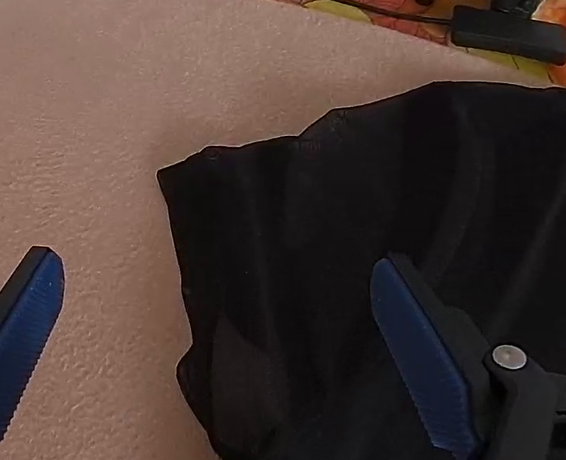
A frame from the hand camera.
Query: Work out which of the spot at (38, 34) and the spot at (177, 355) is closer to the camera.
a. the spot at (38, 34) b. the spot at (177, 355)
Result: b.
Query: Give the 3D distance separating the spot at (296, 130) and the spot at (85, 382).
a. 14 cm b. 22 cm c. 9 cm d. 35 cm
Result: a.
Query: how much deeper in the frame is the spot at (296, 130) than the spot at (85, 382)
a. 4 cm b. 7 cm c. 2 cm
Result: a.
